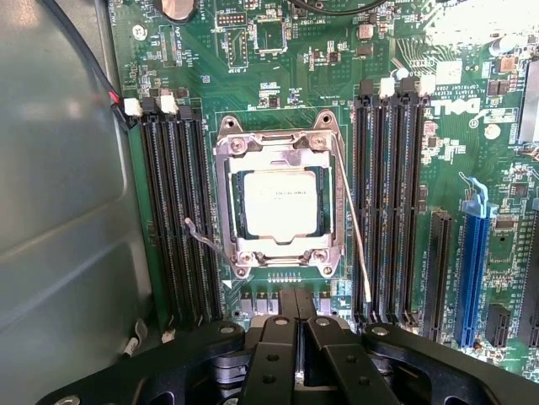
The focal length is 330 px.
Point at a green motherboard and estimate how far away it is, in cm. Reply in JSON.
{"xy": [279, 50], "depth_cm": 18.1}
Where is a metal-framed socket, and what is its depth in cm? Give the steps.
Location: (222, 202)
Endpoints: (277, 130), (285, 266)
Apparent size = sqrt((285 - 277)^2 + (266 - 130)^2) = 136 px
Physical size ≈ 8.4 cm
Depth = focal length * physical size / apparent size = 330 * 8.4 / 136 = 20.4 cm
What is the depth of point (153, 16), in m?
0.181
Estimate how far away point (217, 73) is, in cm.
18.6
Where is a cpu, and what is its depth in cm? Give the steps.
Location: (279, 200)
Endpoints: (244, 207), (317, 204)
Apparent size = sqrt((317 - 244)^2 + (207 - 204)^2) = 73 px
Physical size ≈ 4.4 cm
Depth = focal length * physical size / apparent size = 330 * 4.4 / 73 = 19.9 cm
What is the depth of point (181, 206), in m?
0.207
